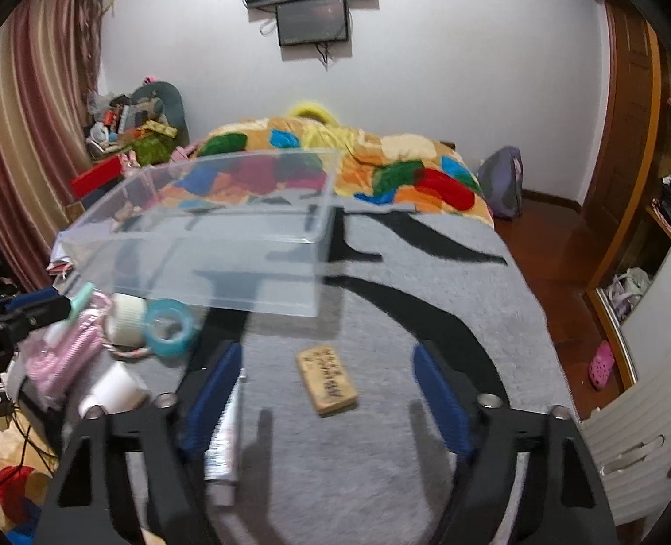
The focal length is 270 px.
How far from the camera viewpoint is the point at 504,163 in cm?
132.2

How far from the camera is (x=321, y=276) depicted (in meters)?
0.225

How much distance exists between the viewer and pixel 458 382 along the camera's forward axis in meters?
0.079

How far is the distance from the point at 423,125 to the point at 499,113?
0.549 m

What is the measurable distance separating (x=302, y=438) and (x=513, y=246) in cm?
154.2

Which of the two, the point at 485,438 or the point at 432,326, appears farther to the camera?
the point at 432,326

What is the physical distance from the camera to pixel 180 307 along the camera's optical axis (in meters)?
0.172

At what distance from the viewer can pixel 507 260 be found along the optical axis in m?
0.233

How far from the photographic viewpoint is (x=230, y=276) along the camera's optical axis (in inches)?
6.82

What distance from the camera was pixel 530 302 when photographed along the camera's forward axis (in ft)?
0.633

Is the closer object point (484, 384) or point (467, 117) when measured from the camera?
point (484, 384)

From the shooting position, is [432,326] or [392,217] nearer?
[432,326]

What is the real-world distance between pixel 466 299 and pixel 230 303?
18.1 centimetres

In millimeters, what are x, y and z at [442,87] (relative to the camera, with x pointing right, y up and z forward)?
(657, 1113, 1285)

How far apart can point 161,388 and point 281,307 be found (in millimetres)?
105

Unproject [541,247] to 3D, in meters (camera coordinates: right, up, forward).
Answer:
(1.228, 0.153, 1.284)

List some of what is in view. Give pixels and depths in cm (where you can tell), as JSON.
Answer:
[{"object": "wooden floor", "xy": [552, 257], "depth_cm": 122.4}, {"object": "tube", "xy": [225, 438], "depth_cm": 11.4}, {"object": "wooden block", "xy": [327, 378], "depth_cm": 14.7}, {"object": "clear plastic box", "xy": [207, 230]}, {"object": "colourful quilt", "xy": [375, 159], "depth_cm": 76.0}, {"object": "white cup", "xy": [114, 389], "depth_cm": 11.4}]

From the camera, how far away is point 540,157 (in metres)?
1.439
